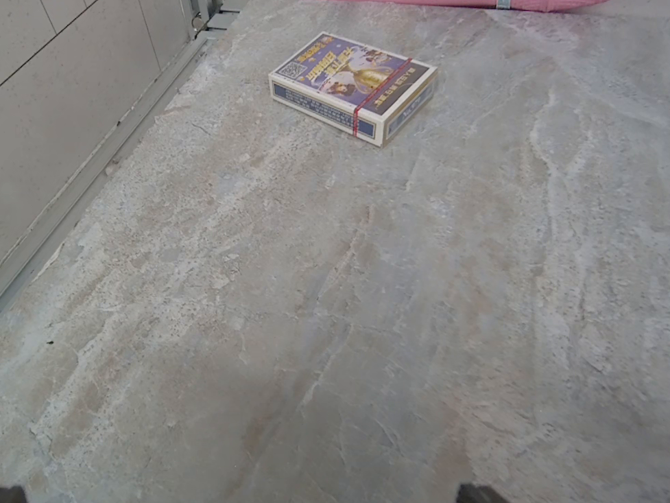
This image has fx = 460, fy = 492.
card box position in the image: (354,95)
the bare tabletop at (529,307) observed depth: 21.6 cm
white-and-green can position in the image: not found
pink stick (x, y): pink stick not visible
